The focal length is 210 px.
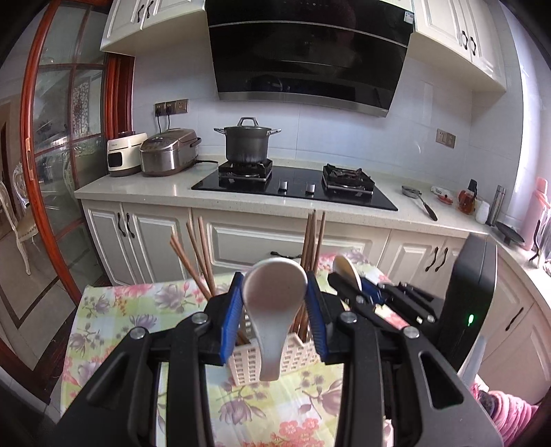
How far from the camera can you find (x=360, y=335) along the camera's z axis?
6.5 centimetres

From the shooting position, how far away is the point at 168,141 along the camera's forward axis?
860mm

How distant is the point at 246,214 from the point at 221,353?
2.227 ft

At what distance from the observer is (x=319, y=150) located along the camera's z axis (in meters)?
1.145

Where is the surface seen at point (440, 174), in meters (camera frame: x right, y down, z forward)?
(1.132, -0.353, 1.087)

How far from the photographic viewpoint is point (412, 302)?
16.1cm

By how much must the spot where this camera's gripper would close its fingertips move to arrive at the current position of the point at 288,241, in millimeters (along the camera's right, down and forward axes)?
(52, 22, 638)

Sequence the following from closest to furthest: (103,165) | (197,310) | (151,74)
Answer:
(197,310) < (151,74) < (103,165)

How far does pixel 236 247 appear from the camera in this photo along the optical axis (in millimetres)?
807

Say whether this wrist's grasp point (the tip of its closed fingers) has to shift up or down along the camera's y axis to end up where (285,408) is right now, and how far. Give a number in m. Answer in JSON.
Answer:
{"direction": "down", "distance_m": 0.245}

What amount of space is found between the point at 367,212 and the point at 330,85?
0.659m

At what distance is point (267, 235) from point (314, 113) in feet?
2.485

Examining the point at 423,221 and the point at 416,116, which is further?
the point at 416,116

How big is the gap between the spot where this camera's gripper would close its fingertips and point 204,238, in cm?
13.3

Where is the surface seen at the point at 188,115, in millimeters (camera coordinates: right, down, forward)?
(-527, -686, 1103)

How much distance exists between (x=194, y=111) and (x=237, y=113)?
28.1 centimetres

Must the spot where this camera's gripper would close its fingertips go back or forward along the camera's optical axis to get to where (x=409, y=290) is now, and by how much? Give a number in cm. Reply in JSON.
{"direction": "forward", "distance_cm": 4.7}

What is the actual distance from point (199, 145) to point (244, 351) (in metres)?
1.255

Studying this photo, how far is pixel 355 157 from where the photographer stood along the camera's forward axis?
1.138 metres

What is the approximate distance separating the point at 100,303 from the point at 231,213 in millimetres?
520

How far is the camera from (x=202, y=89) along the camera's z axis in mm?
1025

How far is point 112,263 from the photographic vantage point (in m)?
0.988

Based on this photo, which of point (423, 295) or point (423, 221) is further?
point (423, 221)

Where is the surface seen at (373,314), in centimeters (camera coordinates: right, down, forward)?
(8.1, 7.2, 14.9)

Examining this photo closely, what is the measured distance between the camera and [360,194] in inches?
32.60

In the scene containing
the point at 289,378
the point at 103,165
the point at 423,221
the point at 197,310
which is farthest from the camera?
the point at 103,165

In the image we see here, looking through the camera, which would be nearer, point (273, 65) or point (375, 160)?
point (273, 65)
